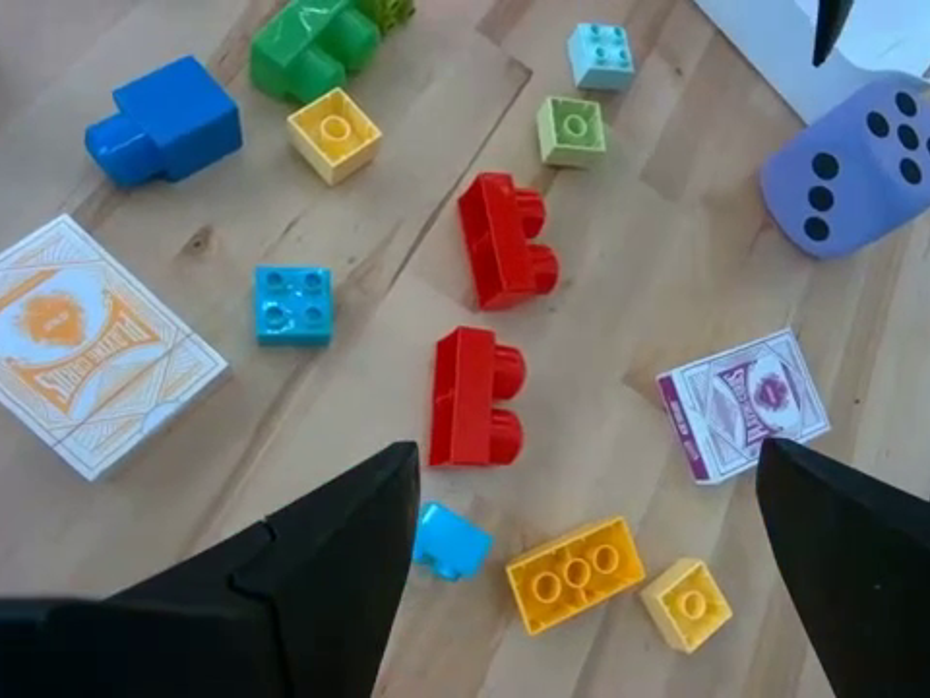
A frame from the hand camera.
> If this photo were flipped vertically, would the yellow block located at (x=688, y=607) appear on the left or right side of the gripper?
right
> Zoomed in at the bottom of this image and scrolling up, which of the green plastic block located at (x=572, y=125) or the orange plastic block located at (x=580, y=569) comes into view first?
the orange plastic block
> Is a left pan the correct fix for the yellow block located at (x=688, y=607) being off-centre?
no
